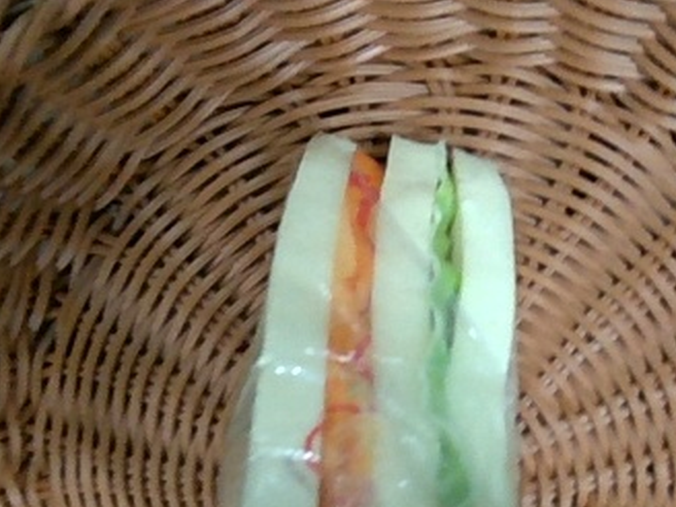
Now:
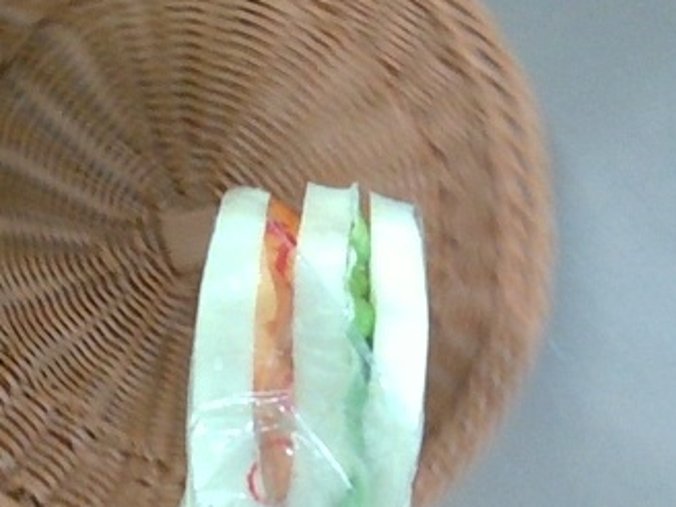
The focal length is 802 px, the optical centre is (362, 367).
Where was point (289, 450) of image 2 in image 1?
moved
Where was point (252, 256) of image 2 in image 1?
moved
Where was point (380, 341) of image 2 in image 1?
moved
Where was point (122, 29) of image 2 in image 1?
[365, 140]
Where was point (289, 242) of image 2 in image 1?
moved
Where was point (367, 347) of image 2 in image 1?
moved
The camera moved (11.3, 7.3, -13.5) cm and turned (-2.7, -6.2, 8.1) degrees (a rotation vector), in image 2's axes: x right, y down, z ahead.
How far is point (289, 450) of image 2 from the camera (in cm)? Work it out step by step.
Match in image 1: it moved, so can't triangulate
Depth by eye: about 13.7 cm
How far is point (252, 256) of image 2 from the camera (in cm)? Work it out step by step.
Match in image 1: it moved, so can't triangulate
Depth by eye: about 15.5 cm
